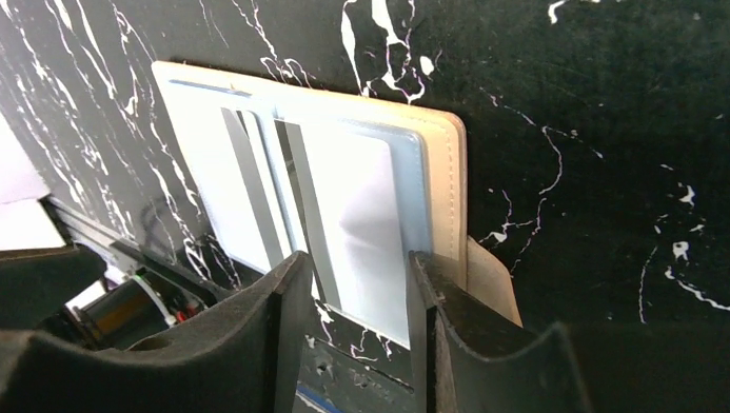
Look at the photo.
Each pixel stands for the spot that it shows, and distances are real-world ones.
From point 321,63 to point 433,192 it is 5.3 cm.
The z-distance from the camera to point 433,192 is 13.3 cm.
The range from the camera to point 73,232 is 61.7 cm.
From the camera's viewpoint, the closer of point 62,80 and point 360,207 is point 360,207.
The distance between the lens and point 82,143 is 37.0 cm.
